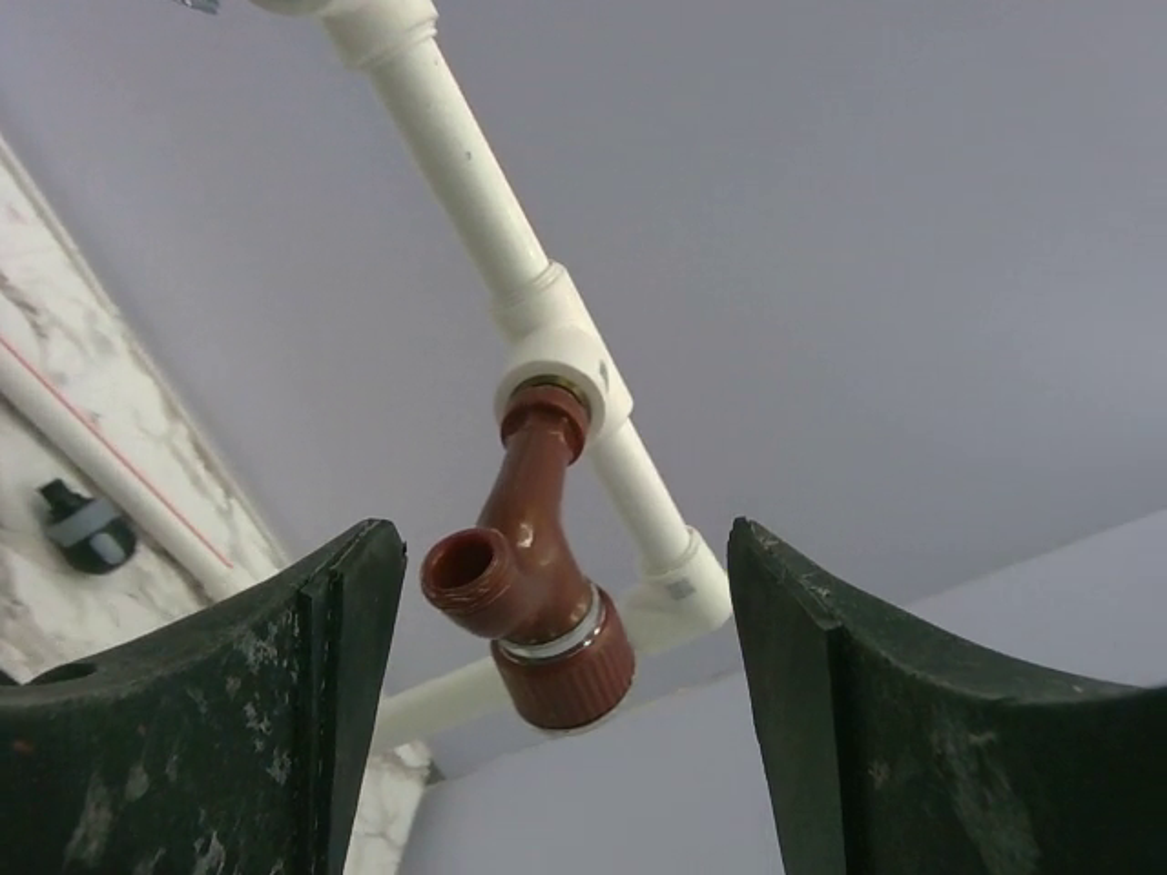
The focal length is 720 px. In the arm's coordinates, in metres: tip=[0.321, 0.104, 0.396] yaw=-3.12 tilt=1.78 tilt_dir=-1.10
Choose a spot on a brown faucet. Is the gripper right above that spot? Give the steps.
Brown faucet: pixel (542, 556)
Going straight down, the gripper lands at: (507, 560)
Offset right in the picture ~ 0.010 m
Offset up in the picture ~ 0.016 m
Picture right, in the arm's axes = (cos(yaw), sin(yaw)) = (cos(-3.12), sin(-3.12)) = (-1.000, -0.022)
Picture up, in the arm's axes = (-sin(yaw), cos(yaw)) = (0.022, -1.000)
Move = offset right * picture right + offset up * picture up = 0.010 * (-1.000, -0.022) + 0.016 * (0.022, -1.000) = (-0.010, -0.016) m
Goal = tip + move = (0.321, 0.104) + (-0.010, -0.016) = (0.311, 0.088) m
Length of the move = sqrt((-0.010)**2 + (-0.016)**2) = 0.019 m
Lined up (within 0.02 m)? 0.019 < 0.02, so yes
